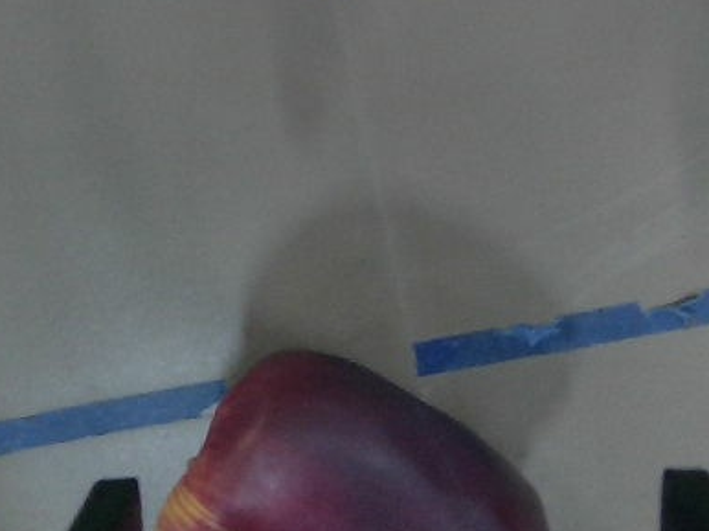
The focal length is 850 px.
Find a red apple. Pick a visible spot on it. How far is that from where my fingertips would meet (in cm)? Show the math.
Where the fingertips would meet: at (395, 493), depth ≈ 16.0 cm
Red apple: at (335, 502), depth ≈ 18.3 cm
Ahead = object depth − fingertip depth = 18.3 − 16.0 = 2.3 cm
Right of the fingertips ≈ -1.1 cm
Down from the fingertips ≈ 1.0 cm
Straight-line distance = √(ahead² + right² + down²) = √(2.3² + (-1.1)² + 1.0²) = 2.7 cm
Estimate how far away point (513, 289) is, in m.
0.218
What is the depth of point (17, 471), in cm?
23.8
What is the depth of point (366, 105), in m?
0.208
